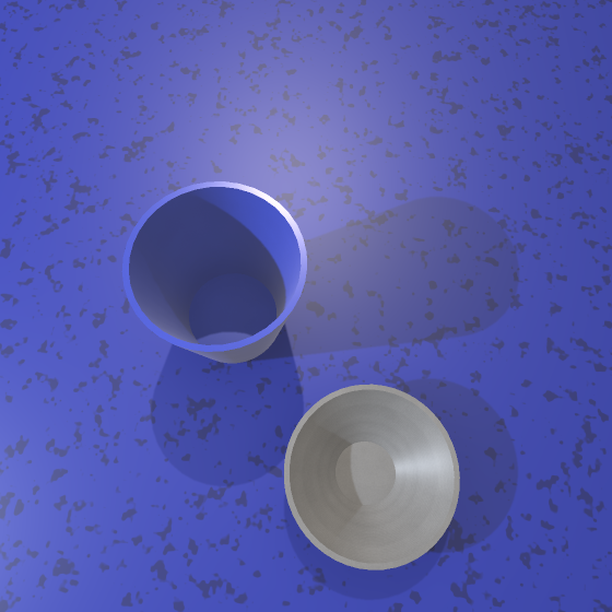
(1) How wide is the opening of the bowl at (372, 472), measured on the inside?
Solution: Around 8.7 cm.
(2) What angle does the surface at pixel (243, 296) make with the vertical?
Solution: Around 90°.
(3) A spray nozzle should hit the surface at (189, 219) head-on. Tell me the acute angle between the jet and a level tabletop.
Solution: Around 9°.
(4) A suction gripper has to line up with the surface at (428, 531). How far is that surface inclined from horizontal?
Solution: Around 44°.
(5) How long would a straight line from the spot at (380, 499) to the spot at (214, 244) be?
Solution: Around 17.2 cm.
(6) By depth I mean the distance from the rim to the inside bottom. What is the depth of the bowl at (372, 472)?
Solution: Around 2.4 cm.
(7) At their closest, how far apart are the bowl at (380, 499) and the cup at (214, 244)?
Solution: Around 4.1 cm.
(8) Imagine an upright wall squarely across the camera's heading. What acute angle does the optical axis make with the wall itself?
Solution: Around 18°.
